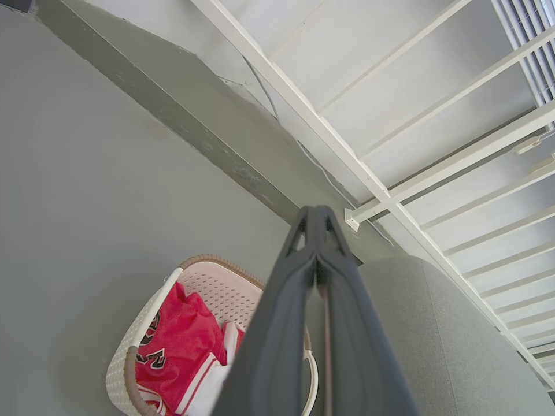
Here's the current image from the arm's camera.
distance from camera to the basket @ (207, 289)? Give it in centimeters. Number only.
51.8
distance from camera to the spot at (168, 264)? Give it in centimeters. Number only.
56.7
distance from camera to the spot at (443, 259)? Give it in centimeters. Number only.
107.3
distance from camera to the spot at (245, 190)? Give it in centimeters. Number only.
82.2
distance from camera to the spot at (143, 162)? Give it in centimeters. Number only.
63.5
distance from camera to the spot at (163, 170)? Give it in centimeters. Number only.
66.2
